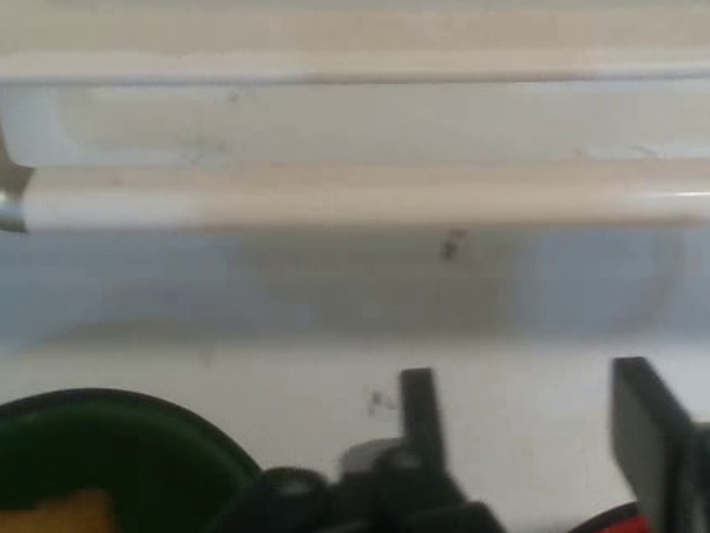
How far is point x=273, y=135 from me, looking through this camera?
Roughly 42.6 cm from the viewpoint.

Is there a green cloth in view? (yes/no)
No

Locate the green bowl and estimate the distance from the camera (cm).
x=69, y=443, 34.0 cm

